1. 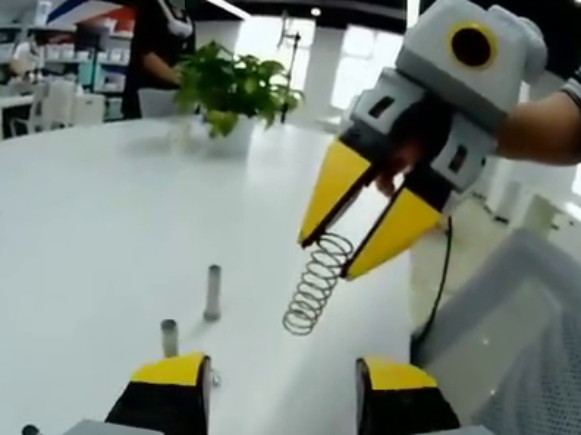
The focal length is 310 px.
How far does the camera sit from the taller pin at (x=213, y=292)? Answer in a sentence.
As far as I can tell, the taller pin at (x=213, y=292) is 0.9 feet from the camera.

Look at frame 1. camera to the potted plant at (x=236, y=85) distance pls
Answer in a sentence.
The range from the camera to the potted plant at (x=236, y=85) is 2.6 feet.

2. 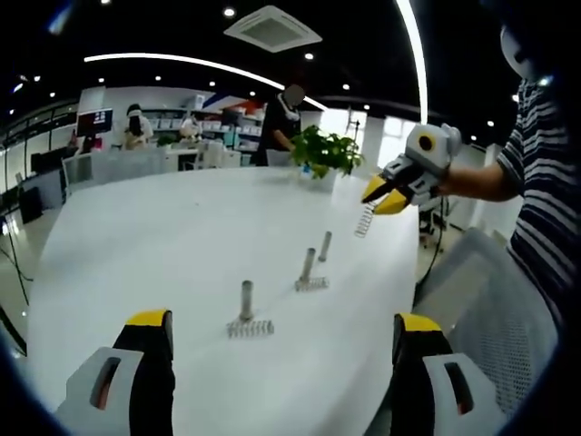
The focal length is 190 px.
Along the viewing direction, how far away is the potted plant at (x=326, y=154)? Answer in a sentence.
The estimated depth of the potted plant at (x=326, y=154) from the camera is 2.9 feet.

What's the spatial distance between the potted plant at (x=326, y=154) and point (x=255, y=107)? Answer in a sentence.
The potted plant at (x=326, y=154) and point (x=255, y=107) are 17.2 feet apart.

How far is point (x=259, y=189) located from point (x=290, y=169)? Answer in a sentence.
The segment joining point (x=259, y=189) and point (x=290, y=169) has a length of 2.9 feet.

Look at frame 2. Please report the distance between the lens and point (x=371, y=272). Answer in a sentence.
The z-distance from the camera to point (x=371, y=272) is 1.1 feet.

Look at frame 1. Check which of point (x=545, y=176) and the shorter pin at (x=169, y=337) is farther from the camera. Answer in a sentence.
Of point (x=545, y=176) and the shorter pin at (x=169, y=337), the more remote from the camera is point (x=545, y=176).

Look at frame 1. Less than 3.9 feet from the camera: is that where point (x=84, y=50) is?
no

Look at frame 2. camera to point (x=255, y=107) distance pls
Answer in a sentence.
The depth of point (x=255, y=107) is 16.1 feet.

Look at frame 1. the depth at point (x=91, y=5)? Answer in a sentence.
The distance between the lens and point (x=91, y=5) is 11.3 feet.

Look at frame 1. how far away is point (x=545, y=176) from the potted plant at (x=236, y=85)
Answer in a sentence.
The real-world distance between the potted plant at (x=236, y=85) and point (x=545, y=176) is approximately 13.5 feet.

